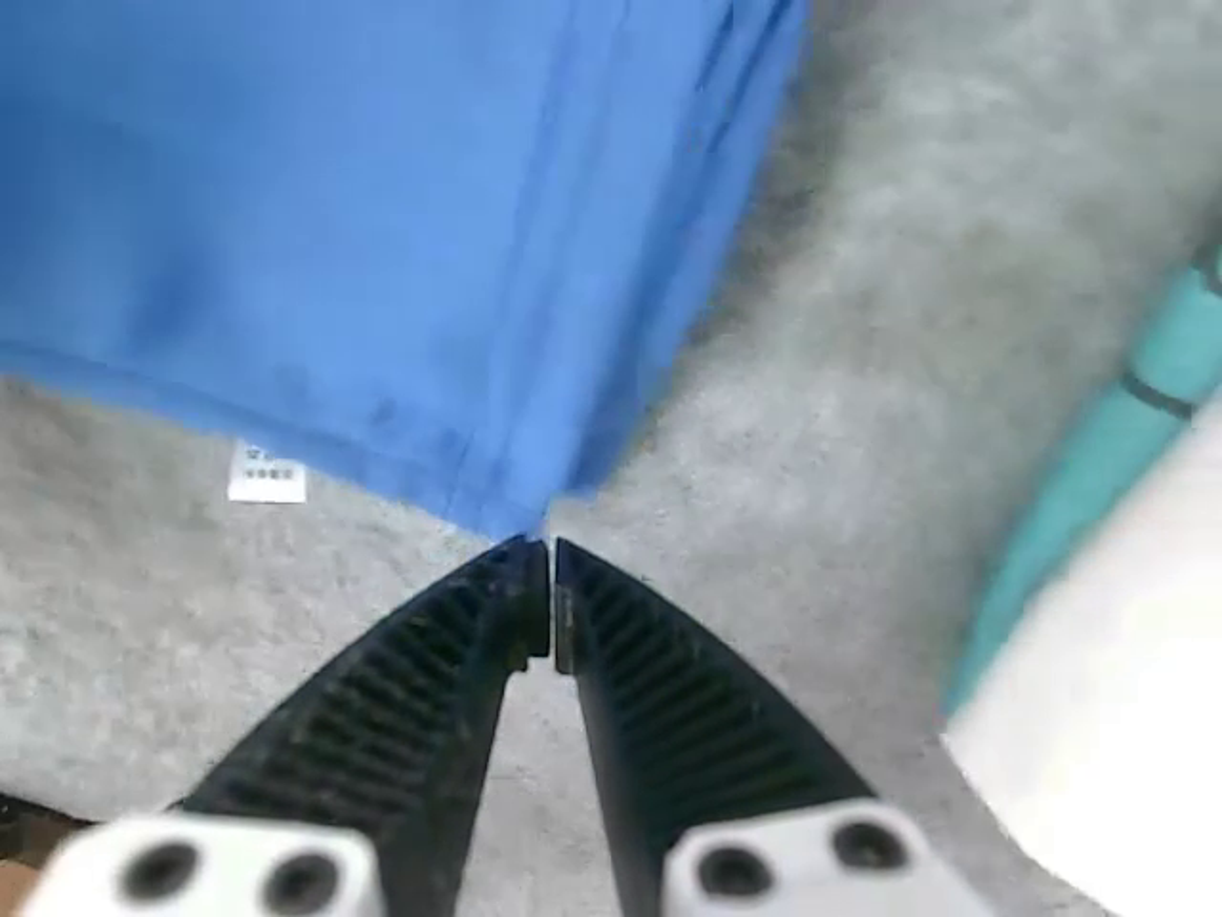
### Does the width of the small white label exceed 8mm? True or false?
True

